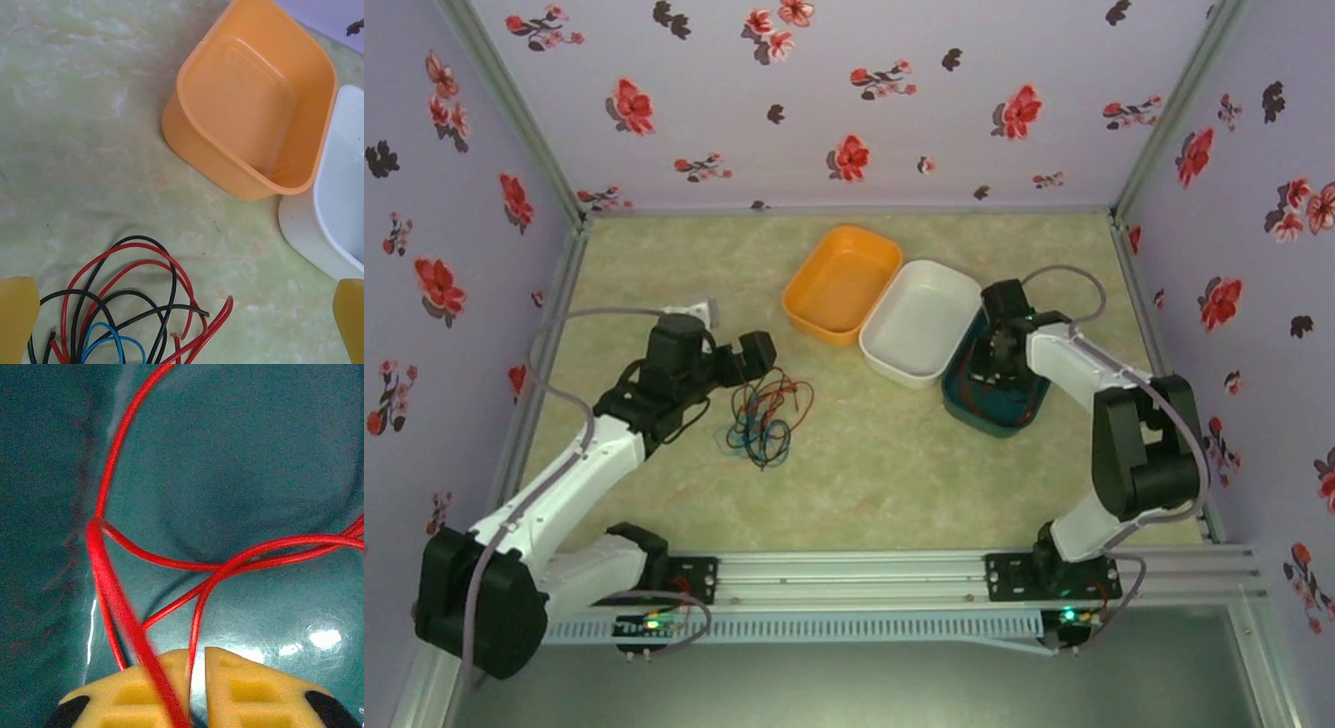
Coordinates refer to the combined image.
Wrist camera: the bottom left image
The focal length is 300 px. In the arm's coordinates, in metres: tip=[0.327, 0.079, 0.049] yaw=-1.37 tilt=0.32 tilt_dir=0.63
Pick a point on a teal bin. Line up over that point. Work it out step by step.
Teal bin: at (23, 478)
Spot straight below the gripper: (207, 620)
Error right in the image ≈ -0.047 m
Error up in the image ≈ 0.058 m
Image right, in the arm's axes = (cos(yaw), sin(yaw)) = (cos(-1.37), sin(-1.37)) = (0.199, -0.980)
Image up, in the arm's axes = (-sin(yaw), cos(yaw)) = (0.980, 0.199)
Move = error right · image right + error up · image up = -0.047 · (0.199, -0.980) + 0.058 · (0.980, 0.199) = (0.047, 0.058) m
Goal = tip + move = (0.327, 0.079) + (0.047, 0.058) = (0.374, 0.137) m
Length of the move = √(0.047² + 0.058²) = 0.075 m
Lined up before moving (within 0.02 m)? 0.075 ≥ 0.02, so no
